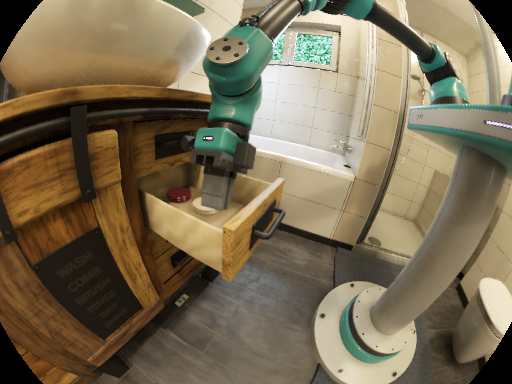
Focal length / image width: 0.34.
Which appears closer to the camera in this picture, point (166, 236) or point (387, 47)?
point (166, 236)

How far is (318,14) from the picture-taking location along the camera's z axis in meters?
1.006

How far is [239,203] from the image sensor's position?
0.448m

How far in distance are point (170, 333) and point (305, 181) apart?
949mm

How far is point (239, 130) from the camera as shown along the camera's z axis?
0.777 feet

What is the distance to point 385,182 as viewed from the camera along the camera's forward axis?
74.6cm

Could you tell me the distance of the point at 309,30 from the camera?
1200 millimetres

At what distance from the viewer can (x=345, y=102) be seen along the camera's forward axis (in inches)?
50.98

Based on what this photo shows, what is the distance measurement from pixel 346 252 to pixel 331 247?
0.104m

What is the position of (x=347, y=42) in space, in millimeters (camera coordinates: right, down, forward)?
(873, -1426, 1041)

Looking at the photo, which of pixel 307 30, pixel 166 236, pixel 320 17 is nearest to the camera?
pixel 166 236

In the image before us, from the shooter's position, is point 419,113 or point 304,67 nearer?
point 419,113

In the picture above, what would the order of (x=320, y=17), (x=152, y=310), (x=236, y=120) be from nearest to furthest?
(x=236, y=120) < (x=152, y=310) < (x=320, y=17)

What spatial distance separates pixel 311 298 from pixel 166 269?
0.603m

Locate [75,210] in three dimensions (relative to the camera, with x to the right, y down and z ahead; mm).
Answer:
(-245, 25, 141)

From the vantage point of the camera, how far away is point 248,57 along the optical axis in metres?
0.162

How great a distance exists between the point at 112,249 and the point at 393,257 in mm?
1342

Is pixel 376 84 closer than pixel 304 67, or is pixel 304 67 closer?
pixel 376 84

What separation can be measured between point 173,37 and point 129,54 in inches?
3.67

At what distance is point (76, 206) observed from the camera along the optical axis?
0.142 m

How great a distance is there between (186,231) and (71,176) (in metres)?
0.190

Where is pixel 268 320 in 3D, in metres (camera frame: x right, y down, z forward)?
(0.048, 0.490, 0.532)

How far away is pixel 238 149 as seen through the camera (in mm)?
240
